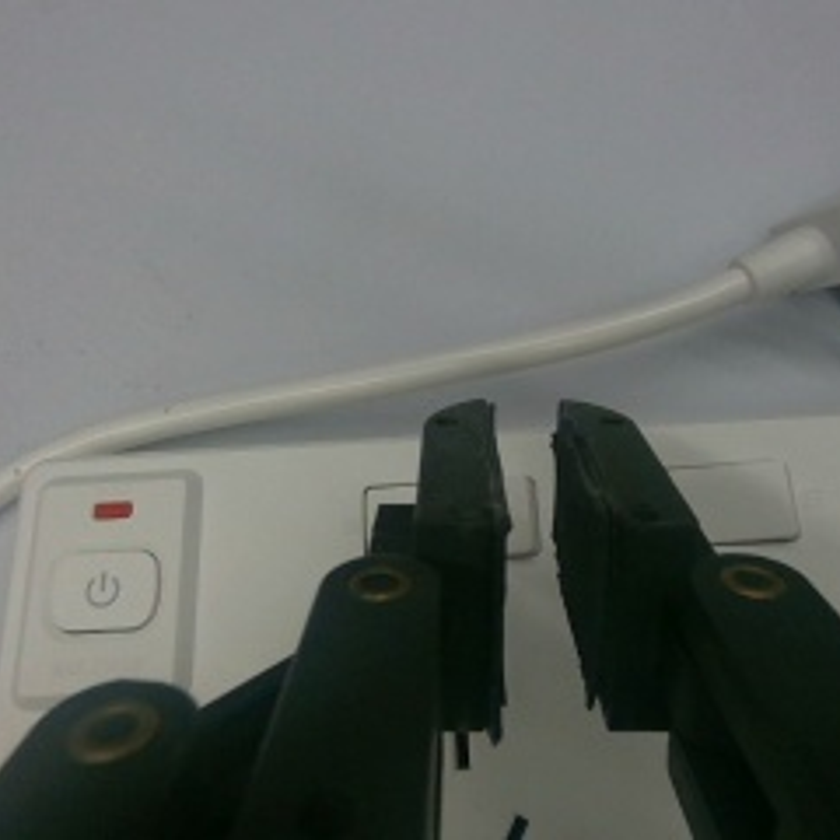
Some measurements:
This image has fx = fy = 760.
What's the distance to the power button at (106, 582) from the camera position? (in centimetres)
12.7 centimetres
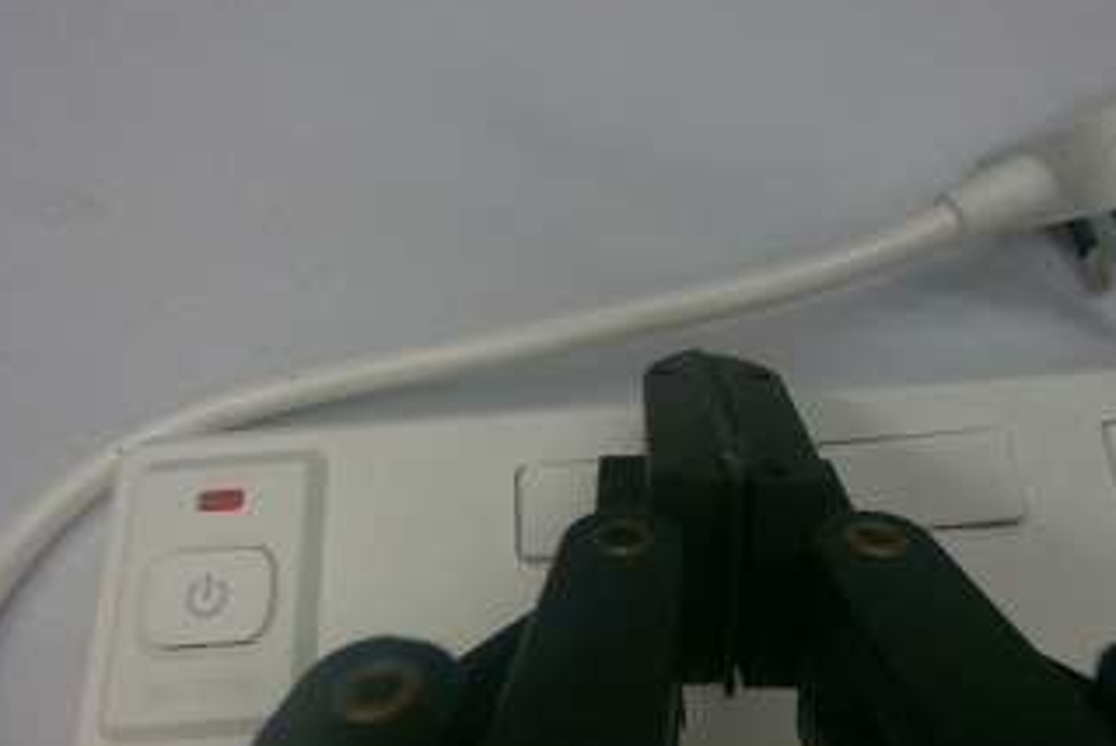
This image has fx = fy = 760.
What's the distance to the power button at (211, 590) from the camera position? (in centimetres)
10.7 centimetres
